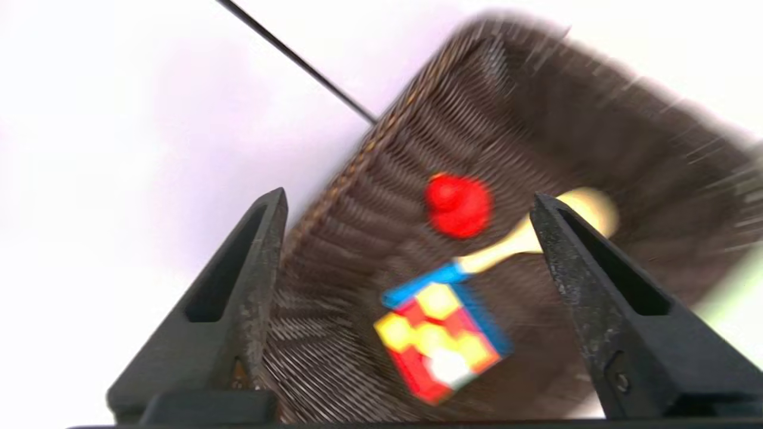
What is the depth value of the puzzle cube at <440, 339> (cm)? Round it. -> 25 cm
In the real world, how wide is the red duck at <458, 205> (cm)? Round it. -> 5 cm
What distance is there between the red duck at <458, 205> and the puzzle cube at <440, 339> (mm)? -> 103 mm
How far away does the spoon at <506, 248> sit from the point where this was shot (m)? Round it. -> 0.30 m
